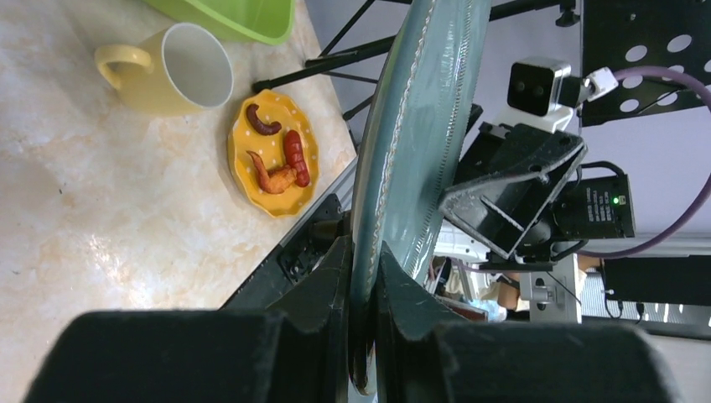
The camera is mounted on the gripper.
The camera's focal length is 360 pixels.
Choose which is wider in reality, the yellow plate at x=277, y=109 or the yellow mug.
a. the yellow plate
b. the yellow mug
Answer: a
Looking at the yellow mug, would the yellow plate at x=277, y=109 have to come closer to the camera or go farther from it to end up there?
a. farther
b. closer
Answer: b
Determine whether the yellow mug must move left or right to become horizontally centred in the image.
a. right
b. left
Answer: a
